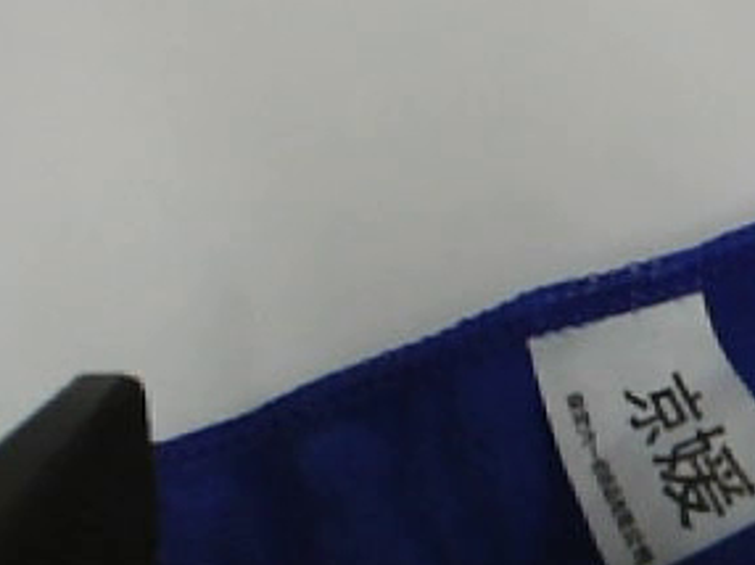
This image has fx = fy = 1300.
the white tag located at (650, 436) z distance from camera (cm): 18
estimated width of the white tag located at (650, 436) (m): 0.03
